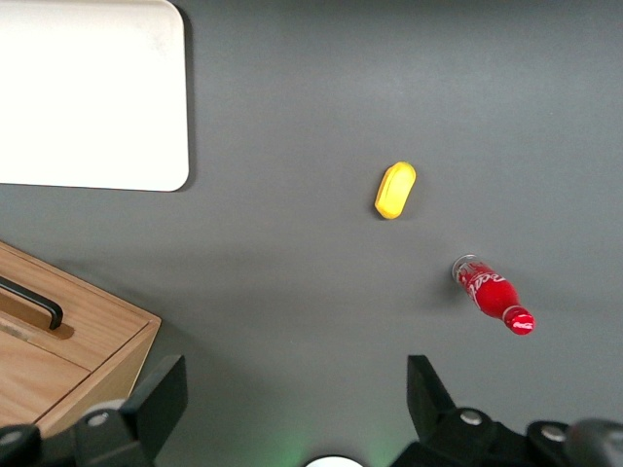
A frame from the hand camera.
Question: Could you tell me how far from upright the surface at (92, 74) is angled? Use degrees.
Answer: 90

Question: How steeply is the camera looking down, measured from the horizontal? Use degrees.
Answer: 77

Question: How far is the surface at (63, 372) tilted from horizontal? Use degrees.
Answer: 88

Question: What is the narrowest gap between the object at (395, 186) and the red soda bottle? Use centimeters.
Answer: 12.6

